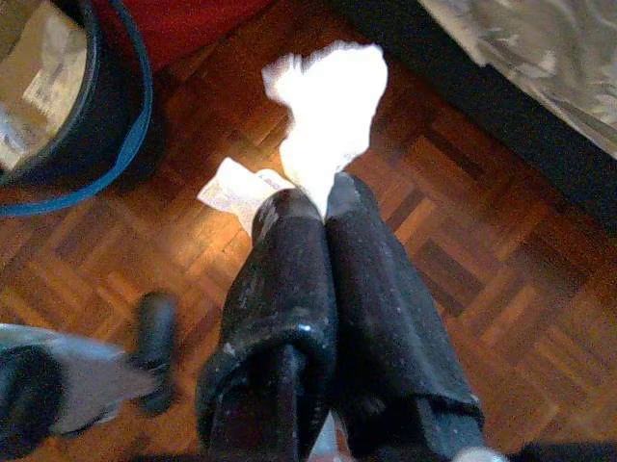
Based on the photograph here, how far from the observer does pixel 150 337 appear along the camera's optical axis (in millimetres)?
622

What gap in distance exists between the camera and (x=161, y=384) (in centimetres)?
63.8

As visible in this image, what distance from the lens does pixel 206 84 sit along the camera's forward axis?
68.1 cm

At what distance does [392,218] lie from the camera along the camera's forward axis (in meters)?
0.708

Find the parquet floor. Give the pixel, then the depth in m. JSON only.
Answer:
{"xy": [481, 289], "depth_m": 0.704}

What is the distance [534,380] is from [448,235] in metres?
0.304

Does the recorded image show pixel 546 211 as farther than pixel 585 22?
Yes

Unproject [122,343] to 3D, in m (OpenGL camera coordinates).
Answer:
(-0.329, -0.205, -0.691)

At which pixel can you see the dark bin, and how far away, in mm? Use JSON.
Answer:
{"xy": [91, 124], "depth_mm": 447}

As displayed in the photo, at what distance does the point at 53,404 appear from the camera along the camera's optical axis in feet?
1.115

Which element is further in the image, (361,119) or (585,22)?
(585,22)

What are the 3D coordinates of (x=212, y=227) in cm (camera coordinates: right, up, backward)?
(-16.7, 0.0, -67.9)

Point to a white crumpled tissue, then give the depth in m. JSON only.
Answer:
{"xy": [327, 107], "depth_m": 0.090}

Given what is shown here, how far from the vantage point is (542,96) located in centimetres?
44.0

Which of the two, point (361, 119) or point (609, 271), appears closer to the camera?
point (361, 119)

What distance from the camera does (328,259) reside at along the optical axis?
6.1cm

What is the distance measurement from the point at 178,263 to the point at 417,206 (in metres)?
0.437

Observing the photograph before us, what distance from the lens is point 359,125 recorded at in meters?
0.093

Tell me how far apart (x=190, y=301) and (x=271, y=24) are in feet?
1.647

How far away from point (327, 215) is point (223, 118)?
0.655 meters
